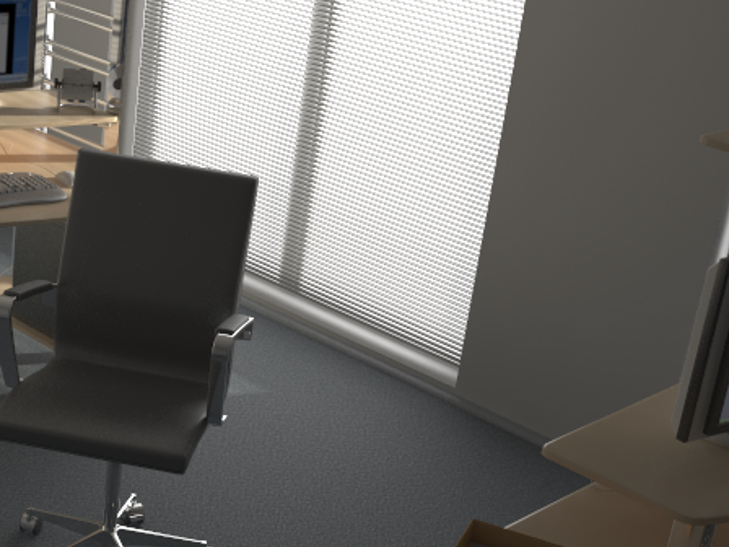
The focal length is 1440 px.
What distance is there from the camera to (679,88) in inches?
173

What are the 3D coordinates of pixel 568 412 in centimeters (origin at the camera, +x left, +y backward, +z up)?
(-67, -485, -46)

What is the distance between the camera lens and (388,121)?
522cm

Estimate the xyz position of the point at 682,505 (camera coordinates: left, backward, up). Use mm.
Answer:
(-580, -2693, -425)

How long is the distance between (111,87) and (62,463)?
1279 mm

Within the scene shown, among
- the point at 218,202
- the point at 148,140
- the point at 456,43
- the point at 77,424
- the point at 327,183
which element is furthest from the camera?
the point at 148,140

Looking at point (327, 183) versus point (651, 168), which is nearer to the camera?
point (651, 168)

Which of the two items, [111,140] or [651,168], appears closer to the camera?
[651,168]

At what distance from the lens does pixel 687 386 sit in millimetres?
2829

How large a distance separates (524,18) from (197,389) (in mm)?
1736

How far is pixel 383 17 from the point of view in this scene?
531 centimetres

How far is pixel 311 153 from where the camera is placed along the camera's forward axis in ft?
18.0

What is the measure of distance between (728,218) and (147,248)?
1.80 metres

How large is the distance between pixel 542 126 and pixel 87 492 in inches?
73.3

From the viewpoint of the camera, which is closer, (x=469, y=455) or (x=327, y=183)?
(x=469, y=455)

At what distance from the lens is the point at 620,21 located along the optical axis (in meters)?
4.49

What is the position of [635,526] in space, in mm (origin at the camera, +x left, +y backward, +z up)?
(-538, -2924, -505)

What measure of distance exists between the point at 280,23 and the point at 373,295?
114 centimetres

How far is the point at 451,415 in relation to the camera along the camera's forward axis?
199 inches

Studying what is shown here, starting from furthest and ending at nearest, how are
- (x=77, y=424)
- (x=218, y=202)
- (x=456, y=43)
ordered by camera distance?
(x=456, y=43)
(x=218, y=202)
(x=77, y=424)

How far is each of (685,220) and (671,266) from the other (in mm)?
152

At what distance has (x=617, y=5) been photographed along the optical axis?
448 cm

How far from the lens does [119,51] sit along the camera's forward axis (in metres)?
4.70
